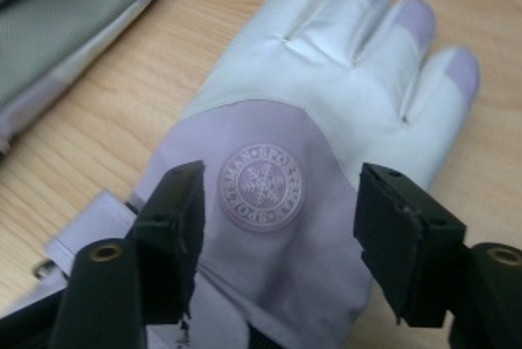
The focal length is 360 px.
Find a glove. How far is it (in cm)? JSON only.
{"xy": [322, 98], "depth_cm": 13.9}
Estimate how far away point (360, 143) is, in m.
0.13
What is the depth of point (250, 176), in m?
0.12
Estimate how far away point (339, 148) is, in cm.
12.9
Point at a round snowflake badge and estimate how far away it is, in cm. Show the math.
Location: (261, 182)
Endpoints: (261, 144), (261, 230)
Size in pixels = 230 - 144 = 86 px
Physical size ~ 3.0 cm
Distance from the camera = focal length * physical size / size in pixels = 360 * 3.0 / 86 = 12.6 cm
